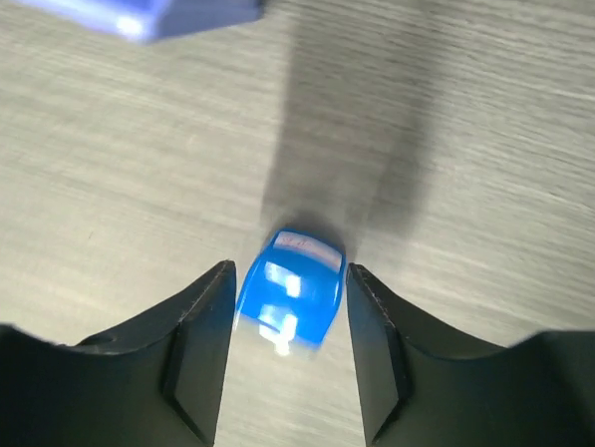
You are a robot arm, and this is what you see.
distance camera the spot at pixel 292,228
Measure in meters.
0.173 metres
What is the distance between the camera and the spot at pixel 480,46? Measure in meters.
0.125 metres
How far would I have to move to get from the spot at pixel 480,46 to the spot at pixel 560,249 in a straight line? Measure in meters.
0.085 metres
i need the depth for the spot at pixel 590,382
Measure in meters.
0.031 metres
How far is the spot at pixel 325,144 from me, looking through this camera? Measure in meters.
0.153 metres
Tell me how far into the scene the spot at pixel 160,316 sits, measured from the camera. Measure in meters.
0.089 metres
